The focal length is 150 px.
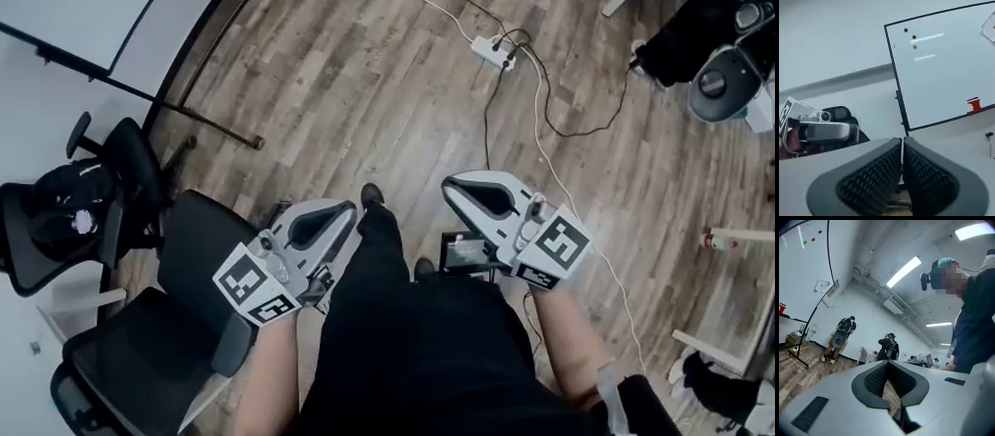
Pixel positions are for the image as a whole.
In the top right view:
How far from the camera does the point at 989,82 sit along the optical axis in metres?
1.040

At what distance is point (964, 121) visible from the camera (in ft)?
5.347

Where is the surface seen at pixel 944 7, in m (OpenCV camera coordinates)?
(0.686, -1.185, 1.421)

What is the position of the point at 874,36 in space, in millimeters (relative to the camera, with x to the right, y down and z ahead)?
(-160, -820, 1605)

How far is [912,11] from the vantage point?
4.895 feet

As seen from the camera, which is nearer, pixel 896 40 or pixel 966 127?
pixel 896 40

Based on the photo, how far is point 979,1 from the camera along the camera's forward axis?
132.9 cm

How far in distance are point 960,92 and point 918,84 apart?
0.347 metres

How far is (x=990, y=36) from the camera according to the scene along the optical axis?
0.977m

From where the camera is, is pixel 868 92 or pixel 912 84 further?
pixel 868 92

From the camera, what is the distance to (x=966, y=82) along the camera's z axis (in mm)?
1078

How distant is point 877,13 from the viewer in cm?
156.9

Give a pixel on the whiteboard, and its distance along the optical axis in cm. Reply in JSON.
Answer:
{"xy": [966, 63], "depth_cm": 105.8}

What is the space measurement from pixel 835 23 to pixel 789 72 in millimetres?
935

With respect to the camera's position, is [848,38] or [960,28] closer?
[960,28]

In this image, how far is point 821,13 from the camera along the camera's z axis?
5.572 ft

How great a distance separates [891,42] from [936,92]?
22.08 inches

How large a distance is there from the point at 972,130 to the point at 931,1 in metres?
1.652
